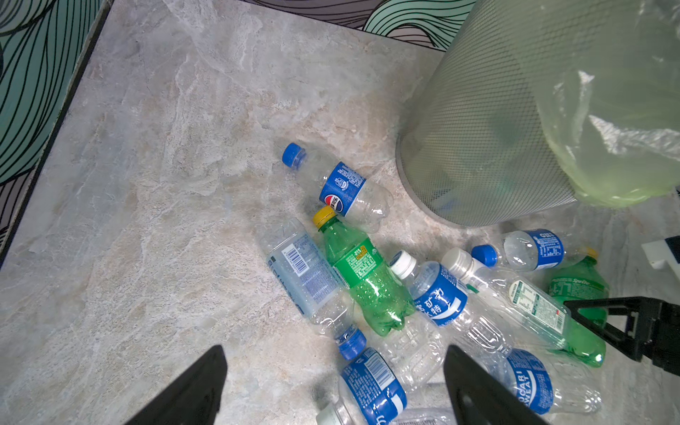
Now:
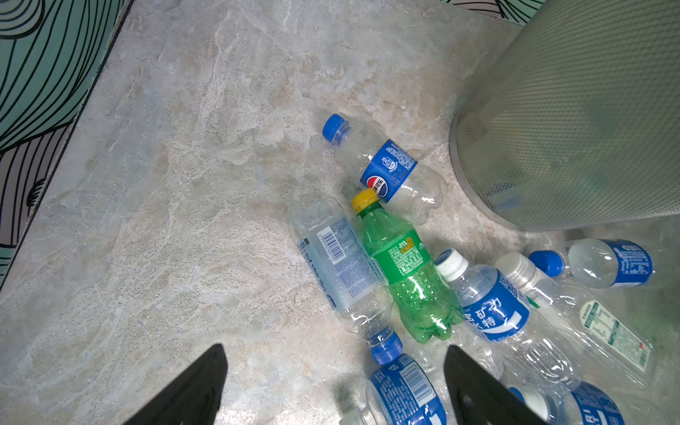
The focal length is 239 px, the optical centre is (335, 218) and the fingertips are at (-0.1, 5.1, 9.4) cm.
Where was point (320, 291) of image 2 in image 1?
[291, 302]
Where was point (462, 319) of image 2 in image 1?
[414, 310]
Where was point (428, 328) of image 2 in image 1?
[388, 322]
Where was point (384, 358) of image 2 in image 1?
[350, 353]
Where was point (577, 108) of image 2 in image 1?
[484, 126]
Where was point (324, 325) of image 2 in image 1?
[297, 333]
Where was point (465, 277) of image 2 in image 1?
[415, 274]
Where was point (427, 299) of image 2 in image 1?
[382, 296]
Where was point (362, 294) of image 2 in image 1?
[326, 299]
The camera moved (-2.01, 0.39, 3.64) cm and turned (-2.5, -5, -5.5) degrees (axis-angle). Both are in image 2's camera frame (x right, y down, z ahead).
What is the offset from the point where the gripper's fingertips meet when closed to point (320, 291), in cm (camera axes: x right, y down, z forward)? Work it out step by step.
In image 1: (291, 302)
Lens distortion: small
Without the rotation = (291, 302) rotated by (2.5, 5, 5.5) degrees = (306, 286)
Parallax in x = 306 - 320 = -14 px
Pixels from centre = 306 - 335 = -29 px
Depth = (focal length * move right - pixels from centre * move ahead) / parallax = (239 * (-2.01) - (-29) * 3.64) / (-14) = (-480.39 - (-105.56)) / (-14) = -374.83 / (-14) = 26.8 cm
Right of the camera ~ -1.7 cm
Down from the camera ~ 7.7 cm
Offset = (right, down, depth) - fingertips = (-1.7, 7.7, 26.8) - (-0.1, 5.1, 9.4) = (-1.6, 2.6, 17.4) cm
Would closing now pinch that exact spot? no
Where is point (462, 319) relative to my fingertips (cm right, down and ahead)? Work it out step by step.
In image 1: (414, 310)
Lens distortion: small
Without the rotation = (414, 310) rotated by (2.5, 5, 5.5) degrees = (427, 309)
Parallax in x = 427 - 462 = -35 px
Pixels from centre = 427 - 335 = 92 px
Depth = (focal length * move right - pixels from centre * move ahead) / parallax = (239 * (-2.01) - 92 * 3.64) / (-35) = (-480.39 - 334.88) / (-35) = -815.27 / (-35) = 23.3 cm
Right of the camera ~ 12.4 cm
Down from the camera ~ 9.3 cm
Offset = (right, down, depth) - fingertips = (12.4, 9.3, 23.3) - (-0.1, 5.1, 9.4) = (12.5, 4.2, 13.9) cm
Would closing now pinch that exact spot? no
